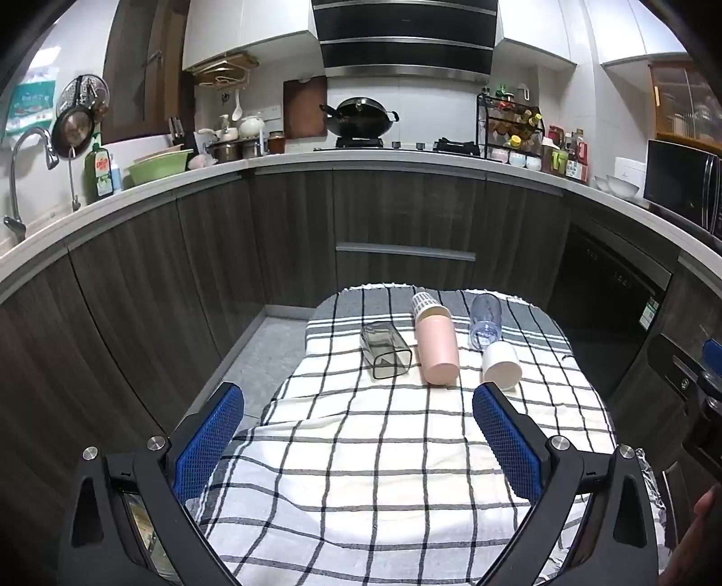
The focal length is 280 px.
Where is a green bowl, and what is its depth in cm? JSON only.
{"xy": [169, 163], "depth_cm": 84.2}
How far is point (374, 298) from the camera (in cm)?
66.9
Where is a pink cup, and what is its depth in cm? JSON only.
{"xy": [434, 332], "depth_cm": 45.5}
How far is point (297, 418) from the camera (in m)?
0.378
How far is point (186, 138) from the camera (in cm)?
103.5
